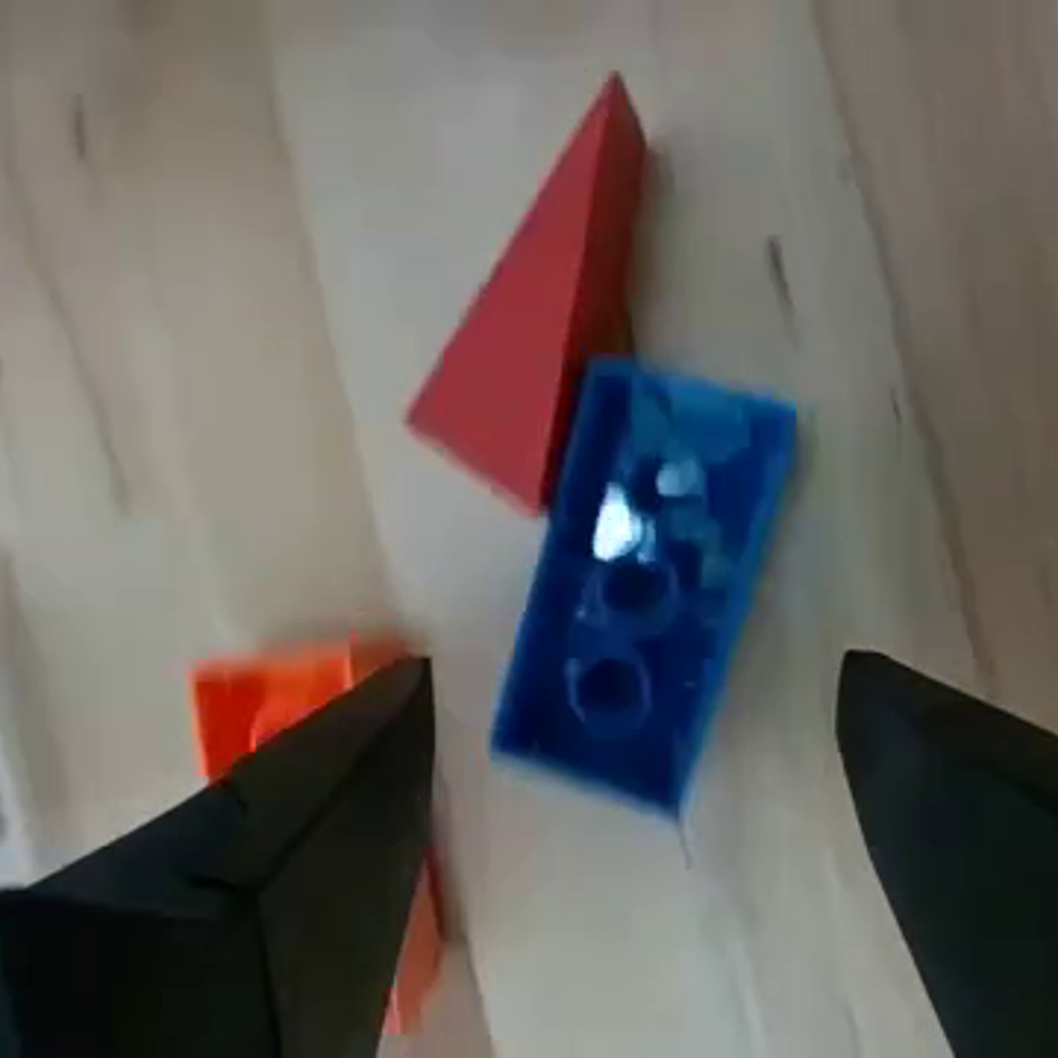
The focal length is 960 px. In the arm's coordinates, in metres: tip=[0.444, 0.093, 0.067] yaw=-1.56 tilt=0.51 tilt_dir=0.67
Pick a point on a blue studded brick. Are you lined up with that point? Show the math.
Blue studded brick: pixel (645, 589)
Going straight down, the gripper lands at: (690, 675)
Offset right in the image ≈ -0.007 m
Offset up in the image ≈ 0.013 m
Image right, in the arm's axes = (cos(yaw), sin(yaw)) = (cos(-1.56), sin(-1.56)) = (0.011, -1.000)
Image up, in the arm's axes = (-sin(yaw), cos(yaw)) = (1.000, 0.011)
Move = offset right × image right + offset up × image up = -0.007 × (0.011, -1.000) + 0.013 × (1.000, 0.011) = (0.013, 0.007) m
New position = tip + move = (0.444, 0.093) + (0.013, 0.007) = (0.457, 0.100) m
Distance to move = √(0.013² + 0.007²) = 0.015 m
Lined up (within 0.02 m)? 0.015 < 0.02, so yes
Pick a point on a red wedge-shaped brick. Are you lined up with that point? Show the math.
Red wedge-shaped brick: pixel (545, 318)
Going straight down, the gripper lands at: (690, 675)
Offset right in the image ≈ -0.018 m
Offset up in the image ≈ 0.052 m
Image right, in the arm's axes = (cos(yaw), sin(yaw)) = (cos(-1.56), sin(-1.56)) = (0.011, -1.000)
Image up, in the arm's axes = (-sin(yaw), cos(yaw)) = (1.000, 0.011)
Move = offset right × image right + offset up × image up = -0.018 × (0.011, -1.000) + 0.052 × (1.000, 0.011) = (0.052, 0.019) m
New position = tip + move = (0.444, 0.093) + (0.052, 0.019) = (0.496, 0.112) m
Distance to move = √(0.052² + 0.019²) = 0.055 m
Lined up (within 0.02 m)? 0.055 ≥ 0.02, so no
